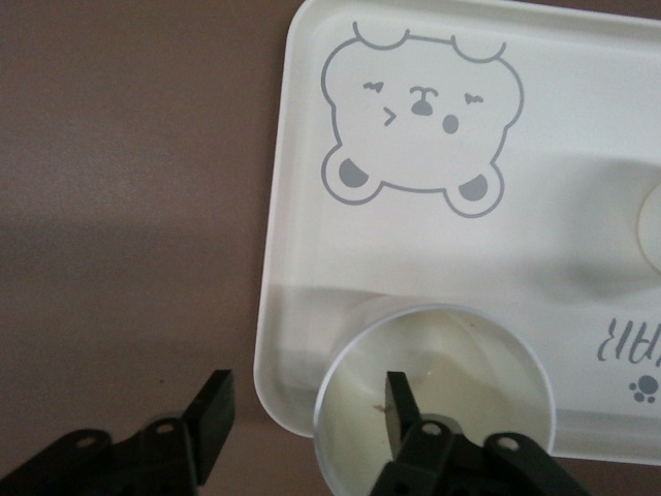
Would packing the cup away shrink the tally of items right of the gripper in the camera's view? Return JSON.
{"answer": "yes"}

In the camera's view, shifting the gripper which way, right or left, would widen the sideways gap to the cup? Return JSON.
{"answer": "left"}

